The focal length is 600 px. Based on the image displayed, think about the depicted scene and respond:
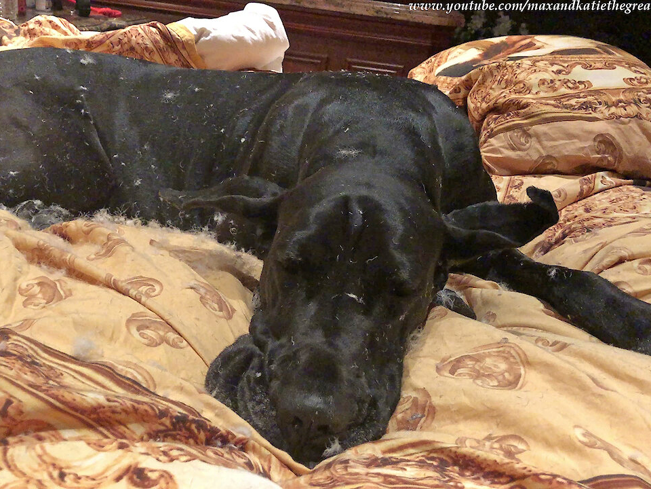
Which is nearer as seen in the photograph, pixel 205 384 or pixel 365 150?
pixel 205 384

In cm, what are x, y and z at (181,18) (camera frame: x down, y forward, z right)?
(-155, 413, -99)

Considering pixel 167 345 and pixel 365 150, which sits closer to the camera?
pixel 167 345

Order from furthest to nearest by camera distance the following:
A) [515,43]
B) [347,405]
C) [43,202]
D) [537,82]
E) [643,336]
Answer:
[515,43]
[537,82]
[43,202]
[643,336]
[347,405]

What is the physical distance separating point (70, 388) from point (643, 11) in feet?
9.85

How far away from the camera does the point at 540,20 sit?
3.32m

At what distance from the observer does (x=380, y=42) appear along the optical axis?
4142mm

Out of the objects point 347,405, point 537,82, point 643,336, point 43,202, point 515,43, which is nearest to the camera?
point 347,405

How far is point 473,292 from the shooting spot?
4.97 ft

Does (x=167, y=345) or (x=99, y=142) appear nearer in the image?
(x=167, y=345)

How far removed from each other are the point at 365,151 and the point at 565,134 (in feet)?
3.88

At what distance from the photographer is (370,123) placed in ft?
4.87

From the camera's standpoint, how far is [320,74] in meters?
1.88

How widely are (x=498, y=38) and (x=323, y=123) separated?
5.78 feet

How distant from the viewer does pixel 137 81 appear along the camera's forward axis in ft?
6.69

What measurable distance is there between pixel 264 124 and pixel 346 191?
0.61m

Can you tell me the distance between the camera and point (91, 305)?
1.13m

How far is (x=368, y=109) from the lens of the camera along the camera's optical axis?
154 cm

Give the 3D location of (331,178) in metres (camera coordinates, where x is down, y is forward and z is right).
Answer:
(-0.14, 1.27, 0.01)

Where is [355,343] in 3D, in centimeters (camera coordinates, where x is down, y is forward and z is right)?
(17, 105, 5)

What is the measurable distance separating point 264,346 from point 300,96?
2.85ft

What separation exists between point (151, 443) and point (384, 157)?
870mm

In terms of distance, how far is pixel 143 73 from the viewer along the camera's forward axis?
81.1 inches
